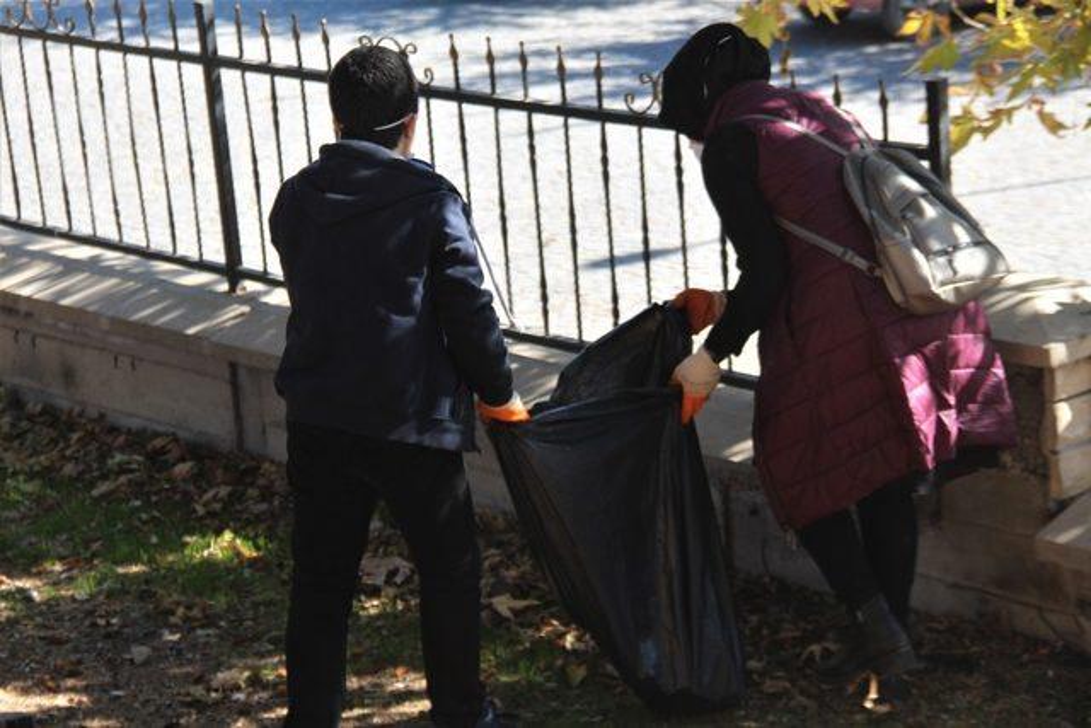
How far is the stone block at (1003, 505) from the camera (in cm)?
803.7
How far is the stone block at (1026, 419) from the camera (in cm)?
793.7
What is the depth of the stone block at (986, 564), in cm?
814.3
